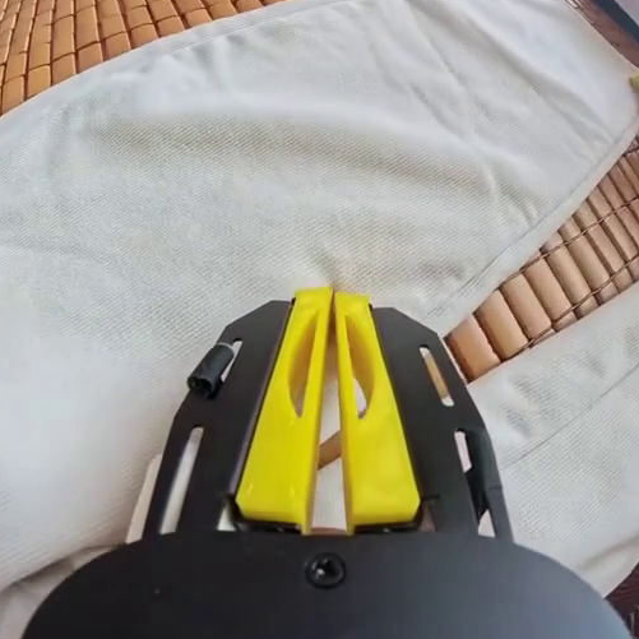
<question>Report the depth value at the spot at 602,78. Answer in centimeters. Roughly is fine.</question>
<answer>about 25 centimeters</answer>
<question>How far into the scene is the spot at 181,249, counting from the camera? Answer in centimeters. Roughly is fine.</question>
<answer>about 17 centimeters</answer>
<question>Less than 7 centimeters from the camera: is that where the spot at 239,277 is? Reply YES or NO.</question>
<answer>NO</answer>
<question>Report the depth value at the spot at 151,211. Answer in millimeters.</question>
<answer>about 170 millimeters</answer>
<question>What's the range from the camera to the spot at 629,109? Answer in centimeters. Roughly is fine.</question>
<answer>about 24 centimeters</answer>
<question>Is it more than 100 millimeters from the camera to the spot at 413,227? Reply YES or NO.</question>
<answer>YES</answer>
